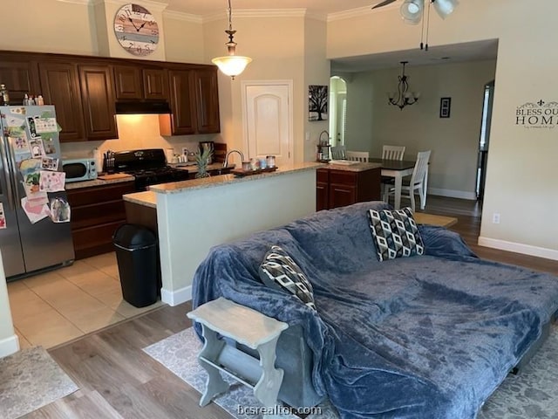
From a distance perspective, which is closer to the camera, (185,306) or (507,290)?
(507,290)

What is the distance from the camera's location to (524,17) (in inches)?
172

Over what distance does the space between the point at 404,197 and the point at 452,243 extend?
449 centimetres

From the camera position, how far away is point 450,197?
7.95m

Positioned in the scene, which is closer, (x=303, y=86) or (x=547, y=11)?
(x=547, y=11)

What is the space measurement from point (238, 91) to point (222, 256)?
4.06 meters

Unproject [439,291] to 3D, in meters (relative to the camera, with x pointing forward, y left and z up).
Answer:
(2.86, -1.13, -0.58)

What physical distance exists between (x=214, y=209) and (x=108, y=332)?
132 cm

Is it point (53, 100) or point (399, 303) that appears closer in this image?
point (399, 303)

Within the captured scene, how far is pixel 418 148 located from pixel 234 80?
4.26 m

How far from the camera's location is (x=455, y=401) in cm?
183

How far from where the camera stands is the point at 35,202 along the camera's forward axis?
4086mm

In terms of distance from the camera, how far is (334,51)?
20.1 feet

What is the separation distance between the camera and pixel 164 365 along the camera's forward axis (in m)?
2.76

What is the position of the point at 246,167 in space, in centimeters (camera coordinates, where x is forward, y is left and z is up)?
(402, 32, 42)

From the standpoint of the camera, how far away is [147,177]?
5.14 m

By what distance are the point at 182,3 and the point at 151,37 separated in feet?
2.01

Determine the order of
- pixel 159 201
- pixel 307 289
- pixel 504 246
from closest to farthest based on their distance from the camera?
pixel 307 289
pixel 159 201
pixel 504 246

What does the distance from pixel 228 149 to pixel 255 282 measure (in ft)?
13.8

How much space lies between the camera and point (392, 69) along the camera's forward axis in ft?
27.6

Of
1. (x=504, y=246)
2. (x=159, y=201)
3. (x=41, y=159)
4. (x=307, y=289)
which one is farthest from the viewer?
(x=504, y=246)

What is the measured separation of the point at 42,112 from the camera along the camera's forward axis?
400 centimetres

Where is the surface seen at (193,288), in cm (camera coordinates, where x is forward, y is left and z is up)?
(268, 56, -52)
